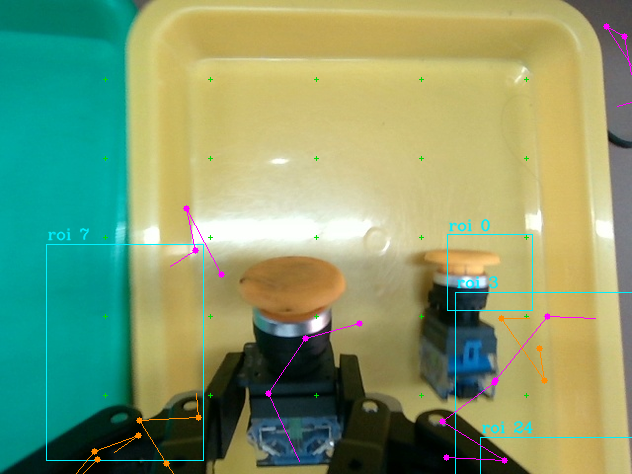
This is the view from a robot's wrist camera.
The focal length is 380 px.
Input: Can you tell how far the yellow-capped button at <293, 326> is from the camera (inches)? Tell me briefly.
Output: Approximately 5.1 inches.
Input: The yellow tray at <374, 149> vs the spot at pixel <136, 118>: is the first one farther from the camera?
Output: Yes.
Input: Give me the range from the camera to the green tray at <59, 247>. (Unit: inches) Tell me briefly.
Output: I'd estimate 8.5 inches.
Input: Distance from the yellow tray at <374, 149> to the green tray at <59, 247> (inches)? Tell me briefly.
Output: I get 7.6 inches.
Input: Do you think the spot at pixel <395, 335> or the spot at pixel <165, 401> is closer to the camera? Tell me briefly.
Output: The nearer one is the spot at pixel <165, 401>.
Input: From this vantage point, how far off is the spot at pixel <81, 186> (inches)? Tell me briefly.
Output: 8.6 inches, roughly.
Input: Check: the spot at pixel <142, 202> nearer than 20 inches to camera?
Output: Yes.
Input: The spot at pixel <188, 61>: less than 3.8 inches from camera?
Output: No.
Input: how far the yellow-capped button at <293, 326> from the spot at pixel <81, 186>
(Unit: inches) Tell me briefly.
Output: ~6.5 inches
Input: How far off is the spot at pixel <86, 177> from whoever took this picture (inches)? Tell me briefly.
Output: About 8.6 inches.
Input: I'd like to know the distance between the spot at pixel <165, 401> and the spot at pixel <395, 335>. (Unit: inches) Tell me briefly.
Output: Looks like 5.2 inches.
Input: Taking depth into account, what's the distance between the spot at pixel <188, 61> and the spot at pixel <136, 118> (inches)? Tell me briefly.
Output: Roughly 2.0 inches in a straight line.
